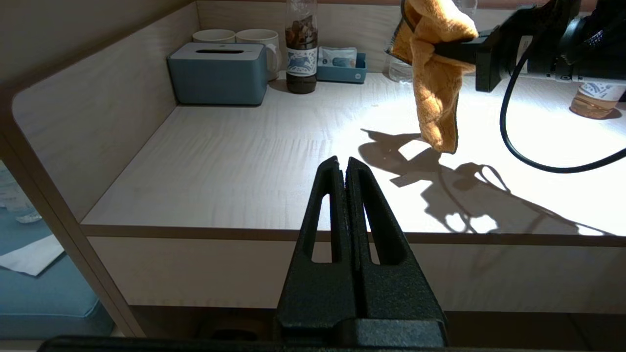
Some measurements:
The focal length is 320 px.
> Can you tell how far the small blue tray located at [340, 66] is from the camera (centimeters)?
69.5
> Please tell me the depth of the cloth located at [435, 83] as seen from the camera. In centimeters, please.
38.4
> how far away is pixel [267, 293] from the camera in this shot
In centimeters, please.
43.3
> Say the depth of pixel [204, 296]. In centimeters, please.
44.0
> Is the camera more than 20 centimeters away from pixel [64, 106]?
Yes.
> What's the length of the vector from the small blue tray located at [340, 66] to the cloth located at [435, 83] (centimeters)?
34.9
